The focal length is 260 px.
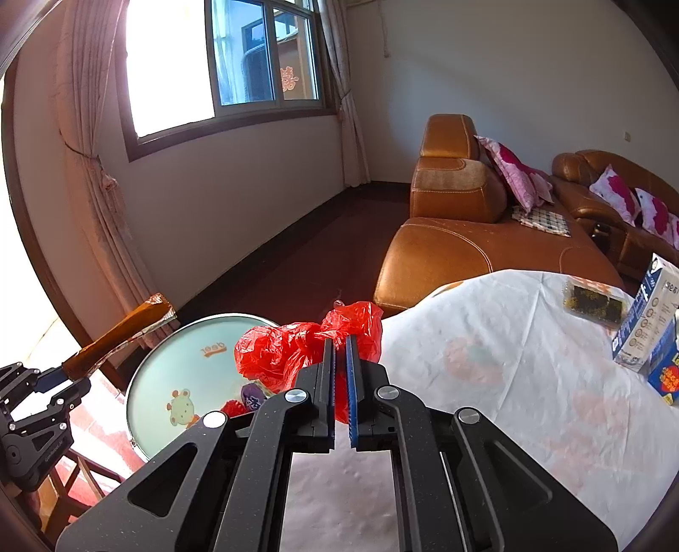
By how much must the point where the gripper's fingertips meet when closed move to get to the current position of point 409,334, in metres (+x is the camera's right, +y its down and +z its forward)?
(0.072, 0.019, 0.119)

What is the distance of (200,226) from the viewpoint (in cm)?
118.8

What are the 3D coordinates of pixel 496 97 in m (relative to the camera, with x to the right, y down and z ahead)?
(1.440, -1.622, 1.585)

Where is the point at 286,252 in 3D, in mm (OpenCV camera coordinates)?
(-340, -184, 1795)

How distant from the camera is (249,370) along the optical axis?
14.1 cm

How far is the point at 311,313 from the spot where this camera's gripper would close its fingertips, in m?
1.15

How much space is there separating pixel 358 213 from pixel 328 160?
542 millimetres

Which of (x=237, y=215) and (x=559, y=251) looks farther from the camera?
(x=237, y=215)

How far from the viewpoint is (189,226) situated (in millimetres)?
1131

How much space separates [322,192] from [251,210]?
2.712 ft

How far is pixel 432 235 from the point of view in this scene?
2.915 ft

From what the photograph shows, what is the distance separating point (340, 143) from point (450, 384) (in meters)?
2.45

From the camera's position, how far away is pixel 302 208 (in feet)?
6.43

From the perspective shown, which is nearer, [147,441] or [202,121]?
[147,441]

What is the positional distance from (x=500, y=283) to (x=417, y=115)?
7.832 feet

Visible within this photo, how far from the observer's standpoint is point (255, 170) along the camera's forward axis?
144.0cm

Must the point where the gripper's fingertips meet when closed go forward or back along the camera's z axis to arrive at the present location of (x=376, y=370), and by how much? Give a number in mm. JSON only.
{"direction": "back", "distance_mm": 35}

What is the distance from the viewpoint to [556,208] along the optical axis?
1.14 m

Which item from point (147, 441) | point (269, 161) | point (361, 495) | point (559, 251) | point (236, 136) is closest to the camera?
point (361, 495)

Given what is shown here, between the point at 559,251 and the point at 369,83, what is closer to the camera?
the point at 559,251

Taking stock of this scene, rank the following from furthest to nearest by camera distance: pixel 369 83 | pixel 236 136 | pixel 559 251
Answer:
pixel 369 83 > pixel 236 136 > pixel 559 251

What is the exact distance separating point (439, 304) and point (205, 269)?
1.29 metres

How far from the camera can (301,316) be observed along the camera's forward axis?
1250 mm

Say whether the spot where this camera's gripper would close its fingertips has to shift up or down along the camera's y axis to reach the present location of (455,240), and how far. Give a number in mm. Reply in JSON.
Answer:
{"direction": "up", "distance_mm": 169}

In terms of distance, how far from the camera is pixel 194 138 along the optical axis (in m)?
1.01

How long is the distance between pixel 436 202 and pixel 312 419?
111.5 cm

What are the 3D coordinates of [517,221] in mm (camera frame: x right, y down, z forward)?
(841, -268, 982)
